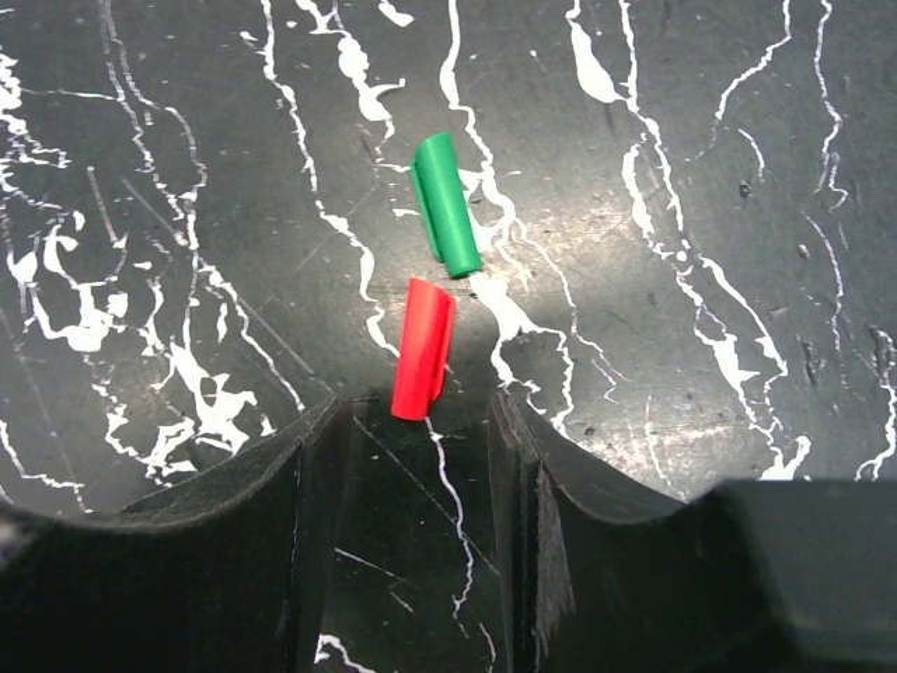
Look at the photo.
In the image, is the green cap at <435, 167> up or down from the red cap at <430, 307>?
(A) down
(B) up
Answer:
(B) up
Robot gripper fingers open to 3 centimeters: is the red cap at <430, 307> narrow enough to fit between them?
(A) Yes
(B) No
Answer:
(A) Yes
